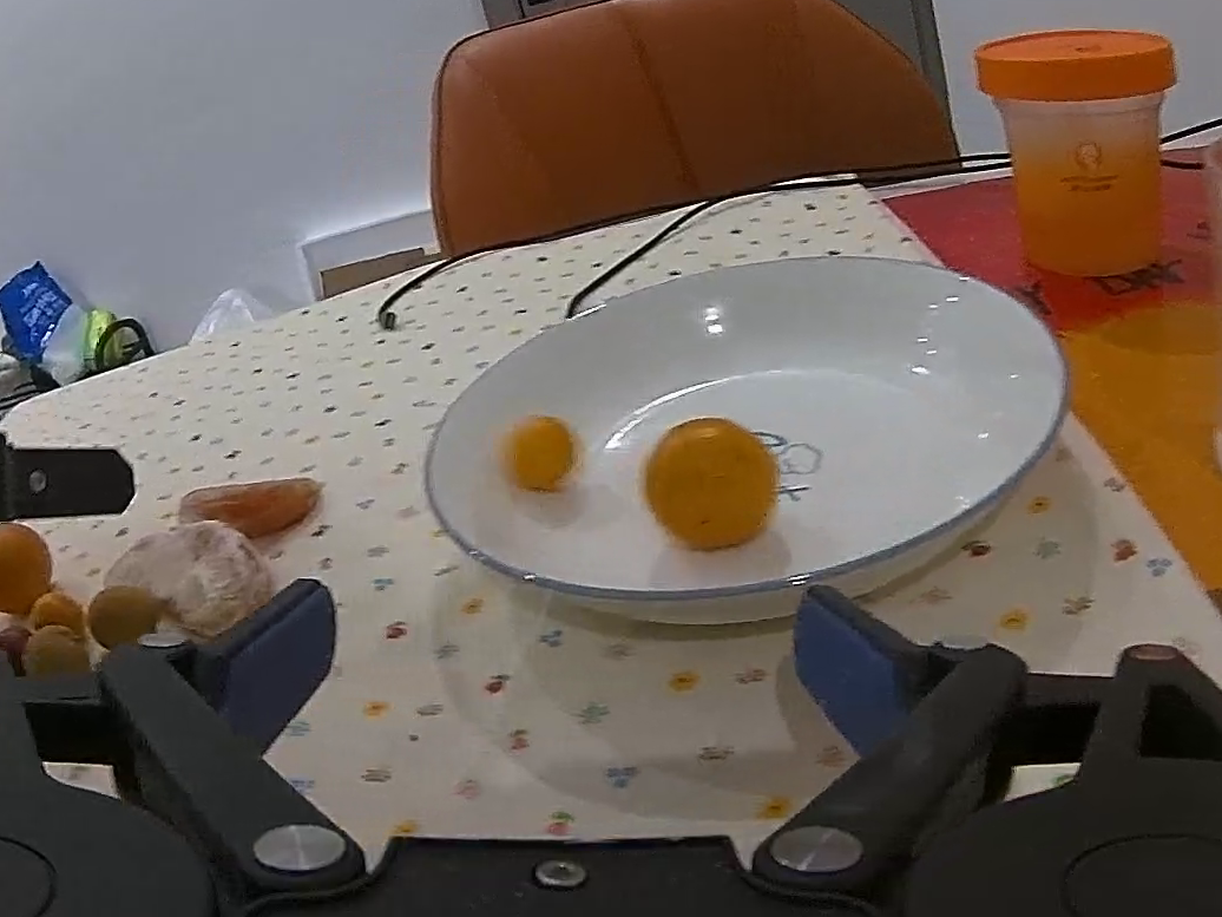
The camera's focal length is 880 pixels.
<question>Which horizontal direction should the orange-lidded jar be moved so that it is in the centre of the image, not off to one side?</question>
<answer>left</answer>
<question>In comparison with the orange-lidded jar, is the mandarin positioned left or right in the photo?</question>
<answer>left</answer>
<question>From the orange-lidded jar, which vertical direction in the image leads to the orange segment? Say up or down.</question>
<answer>down</answer>
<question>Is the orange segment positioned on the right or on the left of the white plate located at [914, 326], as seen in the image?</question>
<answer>left</answer>
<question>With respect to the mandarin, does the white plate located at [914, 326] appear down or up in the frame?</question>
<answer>up</answer>
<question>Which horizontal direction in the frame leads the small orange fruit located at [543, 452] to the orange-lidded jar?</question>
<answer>right</answer>
